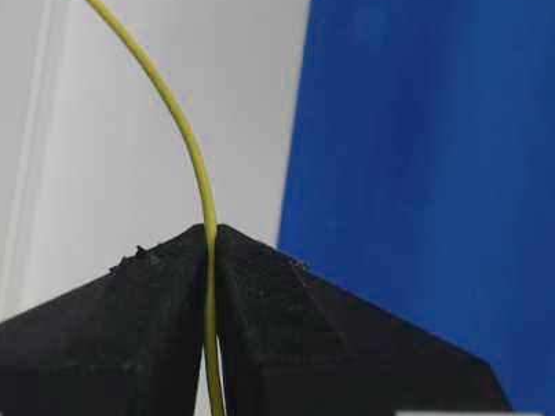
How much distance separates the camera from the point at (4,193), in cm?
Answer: 26.3cm
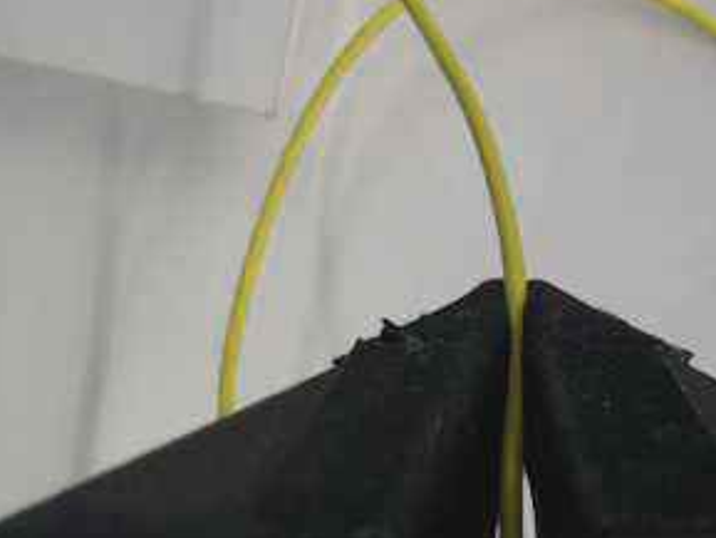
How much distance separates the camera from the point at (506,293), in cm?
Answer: 15.7cm
